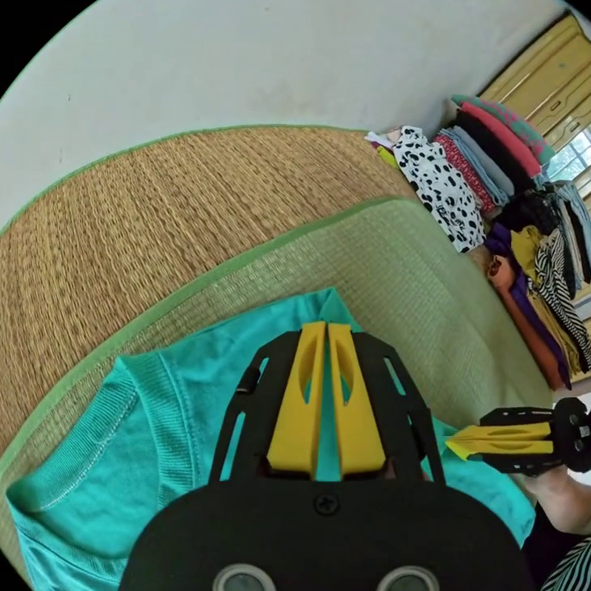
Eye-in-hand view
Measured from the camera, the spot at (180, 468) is 14 cm away.
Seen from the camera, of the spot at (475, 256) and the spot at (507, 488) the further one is the spot at (475, 256).
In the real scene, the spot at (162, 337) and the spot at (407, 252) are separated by 40 cm, point to point.
